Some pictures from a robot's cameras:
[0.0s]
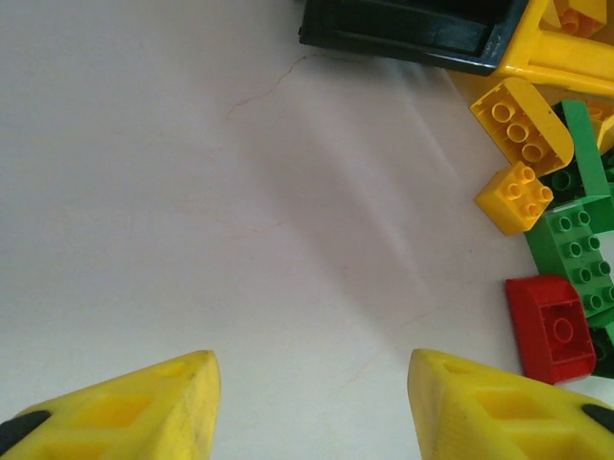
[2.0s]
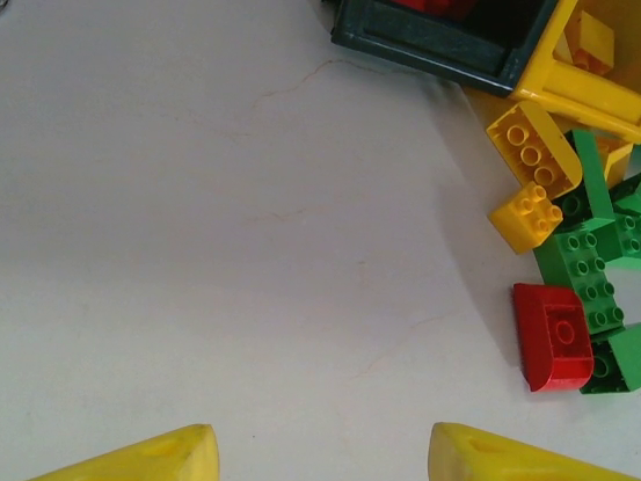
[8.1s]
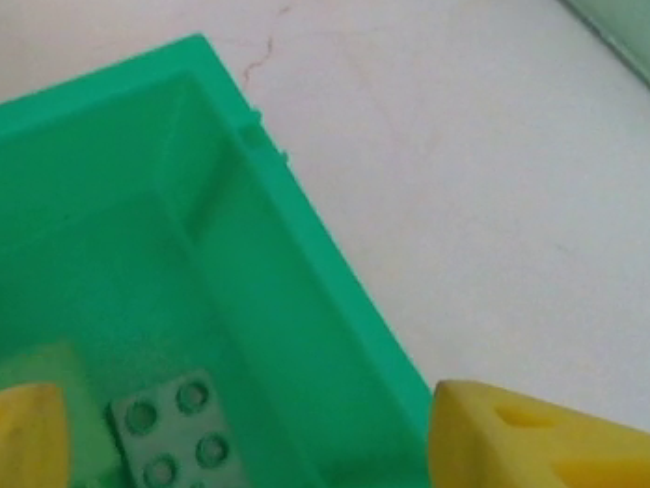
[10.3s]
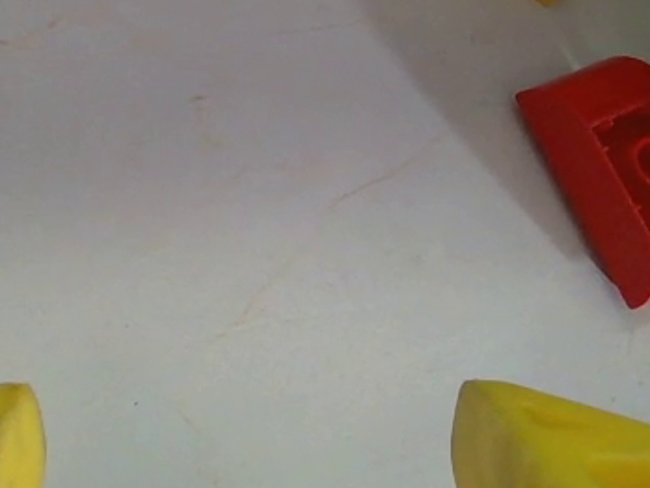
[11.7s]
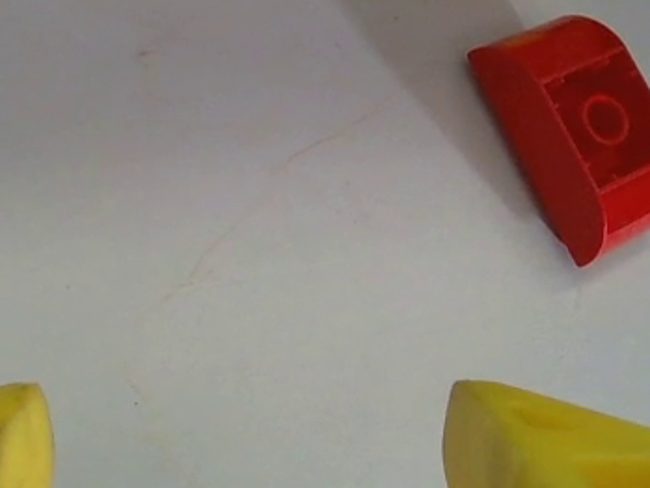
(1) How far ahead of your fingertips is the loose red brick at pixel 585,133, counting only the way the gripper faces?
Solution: Roughly 3.8 in ahead of the tips.
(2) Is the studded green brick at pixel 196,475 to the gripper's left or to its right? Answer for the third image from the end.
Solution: I'm going with left.
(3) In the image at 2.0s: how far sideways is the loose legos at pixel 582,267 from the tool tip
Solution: Roughly 6.3 in to the right.
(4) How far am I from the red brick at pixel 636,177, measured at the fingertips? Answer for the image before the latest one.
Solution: 5.3 in in a straight line.
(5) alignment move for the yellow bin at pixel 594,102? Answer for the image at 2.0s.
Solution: 7.1 in to the right and 1.9 in up in the gripper frame.
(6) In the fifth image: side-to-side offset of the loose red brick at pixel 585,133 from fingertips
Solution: 3.3 in to the right.
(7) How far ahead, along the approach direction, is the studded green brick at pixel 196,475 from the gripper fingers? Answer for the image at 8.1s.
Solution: Approximately 3.4 in.
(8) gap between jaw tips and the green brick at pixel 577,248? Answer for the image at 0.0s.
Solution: Roughly 8.1 in.
